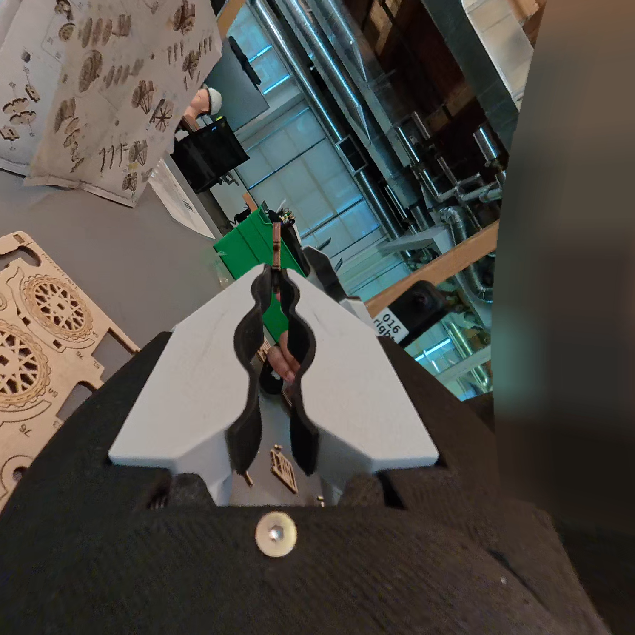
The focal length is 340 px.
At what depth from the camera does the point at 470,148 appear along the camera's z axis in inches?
161.70

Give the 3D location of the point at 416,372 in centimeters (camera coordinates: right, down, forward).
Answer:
(2.3, 1.3, 8.7)

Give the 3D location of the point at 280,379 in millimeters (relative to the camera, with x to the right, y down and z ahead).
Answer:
(-40, 63, 355)

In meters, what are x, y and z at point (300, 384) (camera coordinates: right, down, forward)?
(-0.004, 0.015, 0.080)

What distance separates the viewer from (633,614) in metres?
0.24

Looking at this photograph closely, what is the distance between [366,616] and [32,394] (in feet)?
0.40

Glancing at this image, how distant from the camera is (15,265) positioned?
12.9 cm

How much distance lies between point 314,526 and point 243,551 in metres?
0.01

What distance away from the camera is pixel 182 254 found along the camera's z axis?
1.193 feet

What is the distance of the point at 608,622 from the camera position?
24.2 centimetres

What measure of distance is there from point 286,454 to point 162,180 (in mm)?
410

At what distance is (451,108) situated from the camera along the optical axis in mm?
3855

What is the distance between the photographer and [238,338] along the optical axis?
93 mm

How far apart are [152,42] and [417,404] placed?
260 mm

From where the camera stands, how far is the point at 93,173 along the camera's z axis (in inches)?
8.95

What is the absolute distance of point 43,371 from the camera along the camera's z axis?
11.6 cm

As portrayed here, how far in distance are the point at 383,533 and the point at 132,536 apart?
0.120 feet
